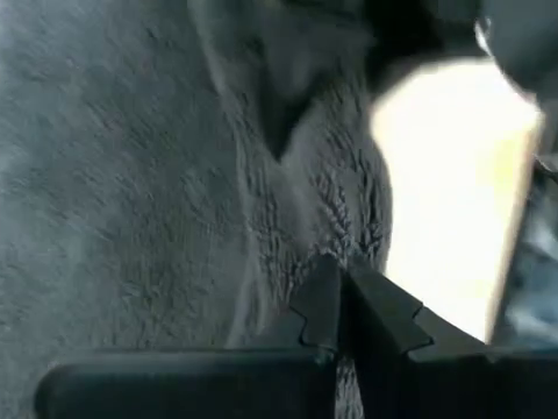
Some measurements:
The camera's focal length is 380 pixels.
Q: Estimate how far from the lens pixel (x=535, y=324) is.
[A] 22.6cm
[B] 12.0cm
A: [A] 22.6cm
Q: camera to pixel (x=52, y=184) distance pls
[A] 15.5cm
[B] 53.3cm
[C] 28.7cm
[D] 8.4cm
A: [A] 15.5cm
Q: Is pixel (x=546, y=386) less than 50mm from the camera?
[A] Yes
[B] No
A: [A] Yes
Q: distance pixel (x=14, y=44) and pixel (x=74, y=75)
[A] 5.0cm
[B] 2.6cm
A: [B] 2.6cm
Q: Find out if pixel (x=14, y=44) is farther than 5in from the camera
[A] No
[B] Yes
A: [B] Yes
